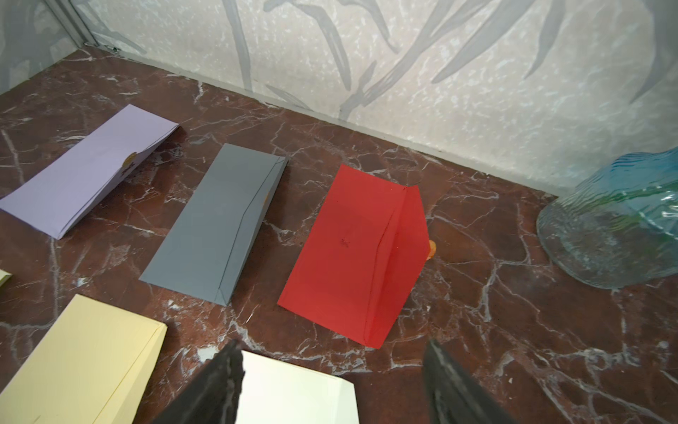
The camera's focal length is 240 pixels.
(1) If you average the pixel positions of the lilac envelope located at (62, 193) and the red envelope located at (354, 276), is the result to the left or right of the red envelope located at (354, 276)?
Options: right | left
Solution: left
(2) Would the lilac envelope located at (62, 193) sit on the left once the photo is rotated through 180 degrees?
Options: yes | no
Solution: no
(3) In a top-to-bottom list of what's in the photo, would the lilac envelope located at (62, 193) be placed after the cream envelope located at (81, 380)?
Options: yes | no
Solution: no
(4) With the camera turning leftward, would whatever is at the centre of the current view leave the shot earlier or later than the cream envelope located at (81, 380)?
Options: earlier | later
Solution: earlier
